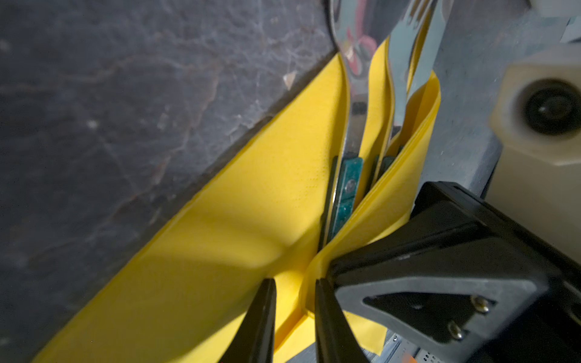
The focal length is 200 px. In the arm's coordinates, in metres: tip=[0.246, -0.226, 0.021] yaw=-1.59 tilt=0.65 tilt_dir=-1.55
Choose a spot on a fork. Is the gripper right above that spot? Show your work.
Fork: at (404, 34)
Where the gripper would land: (282, 279)
Offset right in the image ≈ 0.069 m
Offset up in the image ≈ 0.101 m
Image right, in the arm's axes = (cos(yaw), sin(yaw)) = (cos(-1.59), sin(-1.59)) = (-0.019, -1.000)
Image up, in the arm's axes = (-sin(yaw), cos(yaw)) = (1.000, -0.019)
Move = offset right × image right + offset up × image up = 0.069 × (-0.019, -1.000) + 0.101 × (1.000, -0.019) = (0.100, -0.071) m
Goal = tip + move = (0.246, -0.226) + (0.100, -0.071) = (0.346, -0.297) m
Length of the move = √(0.100² + (-0.071)²) = 0.123 m
Lined up (within 0.02 m)? 0.123 ≥ 0.02, so no
